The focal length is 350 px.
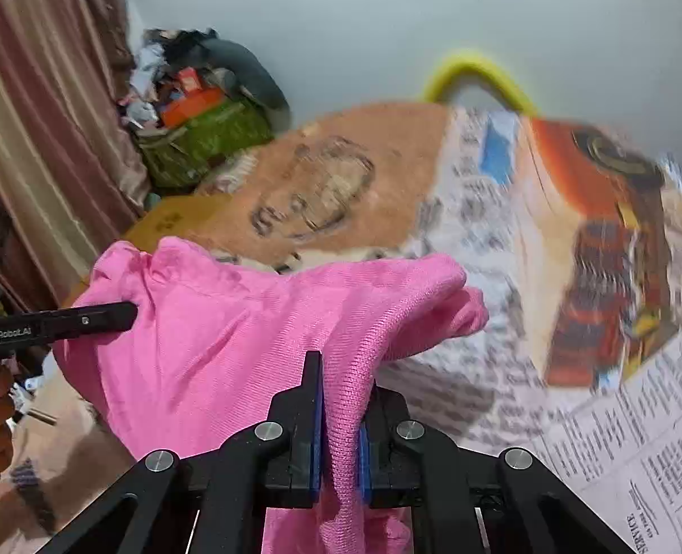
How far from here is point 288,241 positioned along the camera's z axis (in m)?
0.52

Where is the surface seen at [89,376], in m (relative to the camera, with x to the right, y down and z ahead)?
(-0.160, 0.063, 0.173)

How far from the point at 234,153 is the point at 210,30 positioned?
695mm

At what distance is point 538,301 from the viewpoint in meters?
0.22

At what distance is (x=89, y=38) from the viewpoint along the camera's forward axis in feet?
3.73

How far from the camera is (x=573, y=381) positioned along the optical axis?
17.2 cm

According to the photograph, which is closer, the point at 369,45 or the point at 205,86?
the point at 369,45

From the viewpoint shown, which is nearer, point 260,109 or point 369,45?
point 369,45

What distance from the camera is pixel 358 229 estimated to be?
1.414 ft

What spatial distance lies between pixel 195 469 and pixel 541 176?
481mm

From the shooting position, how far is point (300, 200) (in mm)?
571

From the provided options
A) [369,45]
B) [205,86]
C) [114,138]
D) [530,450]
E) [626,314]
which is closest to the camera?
[530,450]

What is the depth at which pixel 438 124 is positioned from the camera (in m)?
0.54

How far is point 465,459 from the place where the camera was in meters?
0.07

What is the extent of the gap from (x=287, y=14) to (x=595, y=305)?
1.51m

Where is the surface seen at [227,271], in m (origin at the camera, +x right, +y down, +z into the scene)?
(-0.058, -0.003, 0.172)

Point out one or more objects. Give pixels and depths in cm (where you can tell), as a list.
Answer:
- striped curtain (3, 90)
- yellow curved tube (479, 73): 102.1 cm

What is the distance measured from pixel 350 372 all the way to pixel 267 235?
464mm
